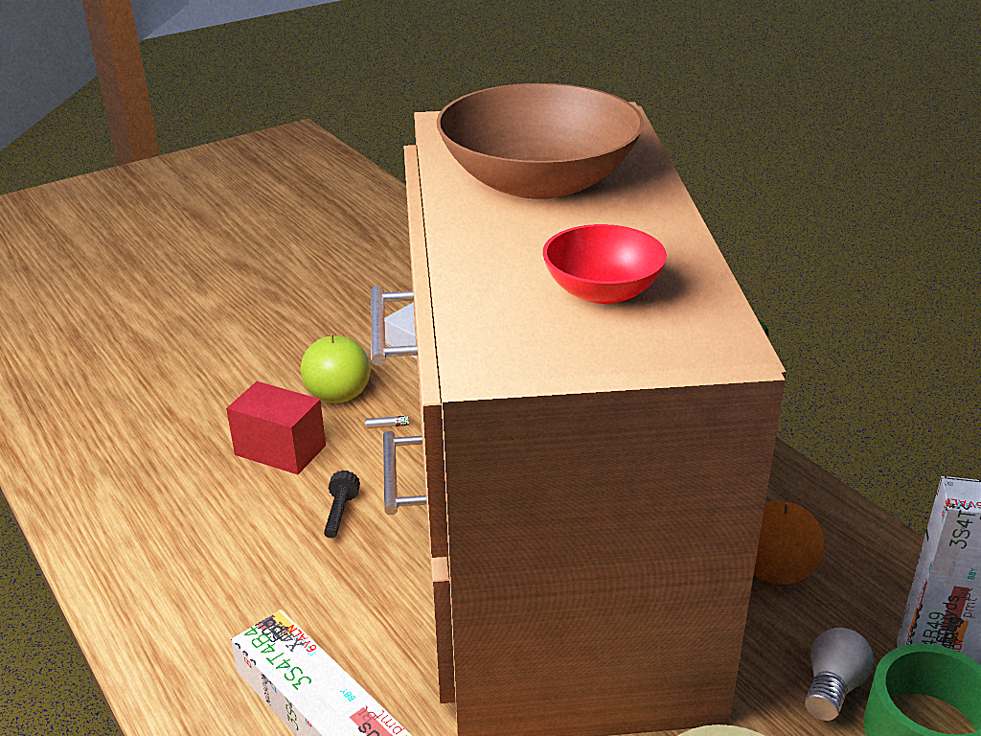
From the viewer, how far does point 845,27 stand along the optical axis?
5.153 meters

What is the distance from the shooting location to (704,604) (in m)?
0.784

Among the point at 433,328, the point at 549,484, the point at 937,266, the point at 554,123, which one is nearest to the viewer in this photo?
the point at 549,484

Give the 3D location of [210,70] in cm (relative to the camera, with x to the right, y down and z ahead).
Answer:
(-118.7, -126.0, 479.0)

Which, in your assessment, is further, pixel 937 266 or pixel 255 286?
pixel 937 266

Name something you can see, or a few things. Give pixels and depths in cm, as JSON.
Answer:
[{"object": "battery", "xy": [387, 422], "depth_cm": 117.1}]

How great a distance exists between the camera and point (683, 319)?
2.428 feet

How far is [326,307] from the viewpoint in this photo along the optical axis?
4.524 feet

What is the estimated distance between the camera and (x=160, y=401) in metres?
1.221

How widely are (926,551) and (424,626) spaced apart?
0.404 m

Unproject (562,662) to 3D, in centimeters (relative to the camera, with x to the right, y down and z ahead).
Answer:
(5.1, 21.0, 80.4)

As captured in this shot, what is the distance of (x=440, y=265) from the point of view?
0.804 metres

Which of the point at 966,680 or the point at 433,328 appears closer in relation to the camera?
the point at 433,328

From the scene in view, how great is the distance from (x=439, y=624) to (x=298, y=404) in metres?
0.370

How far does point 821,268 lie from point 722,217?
41.2cm

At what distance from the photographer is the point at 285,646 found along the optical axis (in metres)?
0.880

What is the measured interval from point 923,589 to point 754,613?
0.496ft

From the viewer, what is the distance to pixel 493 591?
0.758 m
